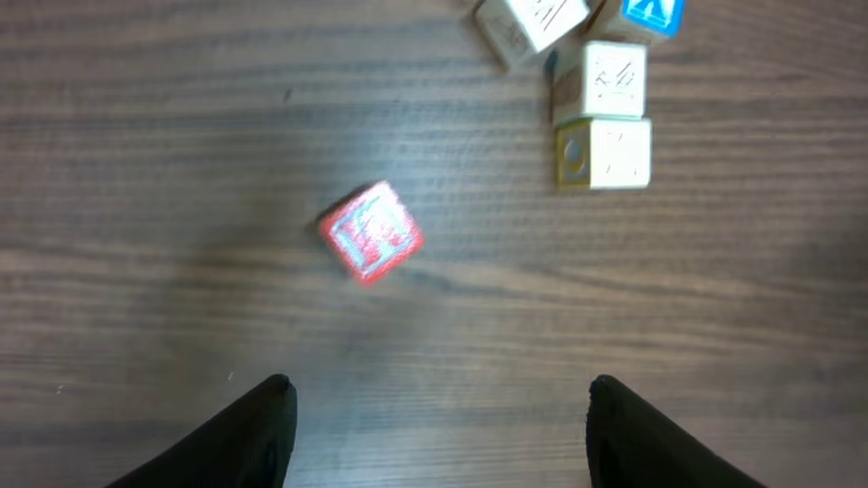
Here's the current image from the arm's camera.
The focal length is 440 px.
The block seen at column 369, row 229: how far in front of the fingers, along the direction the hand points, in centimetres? 8.1cm ahead.
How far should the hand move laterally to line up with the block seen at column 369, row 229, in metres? For the block seen at column 369, row 229: 0.024m left.
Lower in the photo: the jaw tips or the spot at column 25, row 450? In the photo, the spot at column 25, row 450 appears lower than the jaw tips.
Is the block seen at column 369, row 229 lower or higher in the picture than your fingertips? In the picture, the block seen at column 369, row 229 appears higher than the fingertips.
